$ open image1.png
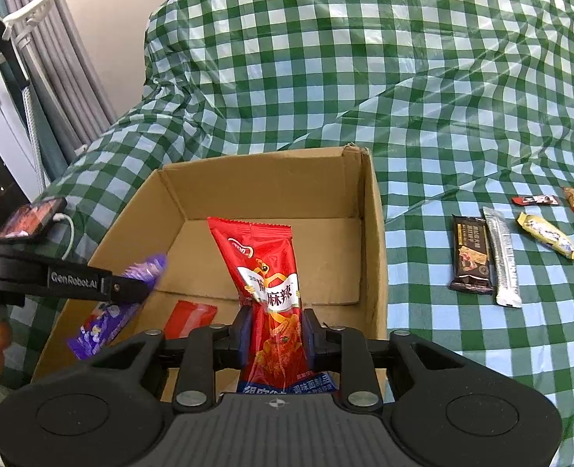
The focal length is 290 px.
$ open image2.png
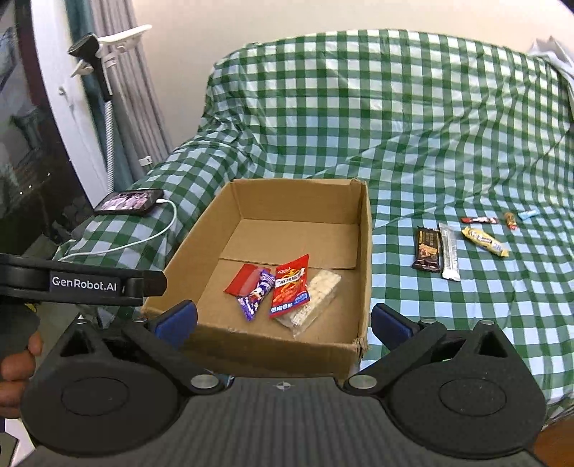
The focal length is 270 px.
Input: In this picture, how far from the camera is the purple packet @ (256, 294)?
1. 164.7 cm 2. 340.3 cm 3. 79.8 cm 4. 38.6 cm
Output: 4
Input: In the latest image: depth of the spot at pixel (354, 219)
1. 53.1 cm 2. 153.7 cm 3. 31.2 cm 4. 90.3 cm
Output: 1
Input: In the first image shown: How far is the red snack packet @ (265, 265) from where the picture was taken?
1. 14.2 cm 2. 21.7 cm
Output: 1
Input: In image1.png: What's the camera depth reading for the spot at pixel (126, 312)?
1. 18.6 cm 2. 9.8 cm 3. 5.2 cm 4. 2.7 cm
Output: 1
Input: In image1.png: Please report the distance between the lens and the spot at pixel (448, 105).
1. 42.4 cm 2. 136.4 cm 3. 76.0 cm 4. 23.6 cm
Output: 1
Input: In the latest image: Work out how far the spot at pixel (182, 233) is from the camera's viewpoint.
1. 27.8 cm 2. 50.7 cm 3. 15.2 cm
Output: 2
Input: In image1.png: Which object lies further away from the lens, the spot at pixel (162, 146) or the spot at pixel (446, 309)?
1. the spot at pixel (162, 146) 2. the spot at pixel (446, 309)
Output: 1
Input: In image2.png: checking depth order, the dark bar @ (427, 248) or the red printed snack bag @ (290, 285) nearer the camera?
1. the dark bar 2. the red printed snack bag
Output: 2
